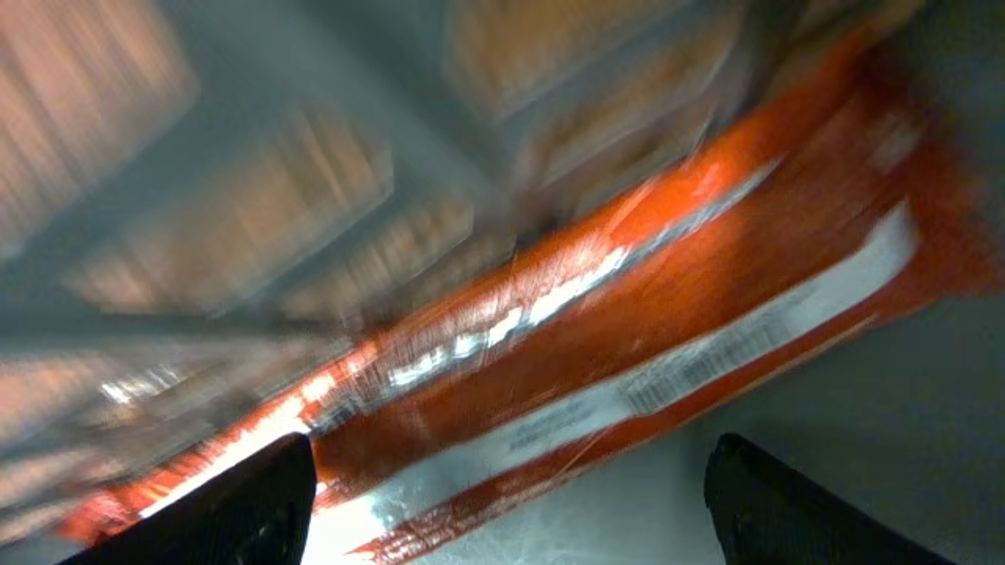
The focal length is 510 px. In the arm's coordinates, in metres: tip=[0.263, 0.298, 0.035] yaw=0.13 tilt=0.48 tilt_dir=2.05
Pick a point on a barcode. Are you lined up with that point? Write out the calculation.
Barcode: pixel (682, 371)
Where the gripper would land: (501, 463)
Error right in the picture ≈ 0.031 m
Error up in the picture ≈ 0.020 m
Picture right, in the arm's axes = (cos(yaw), sin(yaw)) = (cos(0.13), sin(0.13)) = (0.992, 0.130)
Picture up, in the arm's axes = (-sin(yaw), cos(yaw)) = (-0.130, 0.992)
Move = error right * picture right + error up * picture up = 0.031 * (0.992, 0.130) + 0.020 * (-0.130, 0.992) = (0.028, 0.024) m
Goal = tip + move = (0.263, 0.298) + (0.028, 0.024) = (0.291, 0.322) m
Distance to move = sqrt(0.028^2 + 0.024^2) = 0.037 m
Lined up (within 0.02 m)? 0.037 >= 0.02, so no
